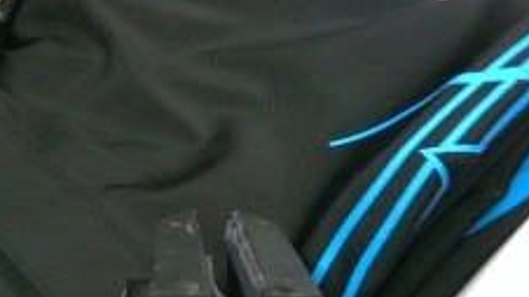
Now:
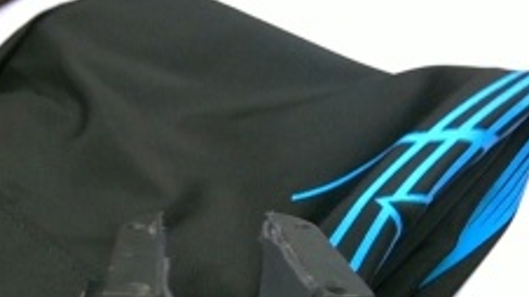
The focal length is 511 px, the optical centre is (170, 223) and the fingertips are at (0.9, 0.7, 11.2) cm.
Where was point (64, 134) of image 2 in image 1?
[88, 81]
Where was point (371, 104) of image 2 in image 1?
[419, 37]
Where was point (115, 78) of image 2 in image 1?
[138, 14]
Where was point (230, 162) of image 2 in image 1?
[263, 104]
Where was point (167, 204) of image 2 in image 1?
[198, 148]
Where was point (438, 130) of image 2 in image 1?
[497, 69]
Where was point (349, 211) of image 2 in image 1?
[390, 162]
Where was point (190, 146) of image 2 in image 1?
[221, 88]
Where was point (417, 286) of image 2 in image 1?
[464, 235]
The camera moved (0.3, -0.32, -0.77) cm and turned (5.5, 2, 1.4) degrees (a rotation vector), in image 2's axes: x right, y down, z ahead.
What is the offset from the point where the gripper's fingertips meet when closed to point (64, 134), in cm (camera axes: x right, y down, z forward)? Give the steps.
In image 1: (88, 81)
Lens distortion: too large to triangulate
Estimated depth: about 18.6 cm
Right of the camera = (x - centre x) * depth / focal length = (64 - 170) * 18.6 / 511 = -3.9 cm
Down from the camera = (y - centre y) * depth / focal length = (134 - 223) * 18.6 / 511 = -3.2 cm
Offset = (right, down, depth) - fingertips = (-3.9, -3.2, 18.6) - (0.9, 0.7, 11.2) = (-4.8, -3.9, 7.4) cm
Between the fingers? no
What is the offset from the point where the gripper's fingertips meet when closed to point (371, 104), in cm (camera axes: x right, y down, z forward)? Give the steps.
In image 1: (419, 37)
Lens distortion: small, but the point shifts too little to triangulate reliably
Estimated depth: about 16.0 cm
Right of the camera = (x - centre x) * depth / focal length = (371 - 170) * 16.0 / 511 = 6.3 cm
Down from the camera = (y - centre y) * depth / focal length = (104 - 223) * 16.0 / 511 = -3.7 cm
Offset = (right, down, depth) - fingertips = (6.3, -3.7, 16.0) - (0.9, 0.7, 11.2) = (5.4, -4.4, 4.8) cm
Between the fingers? no
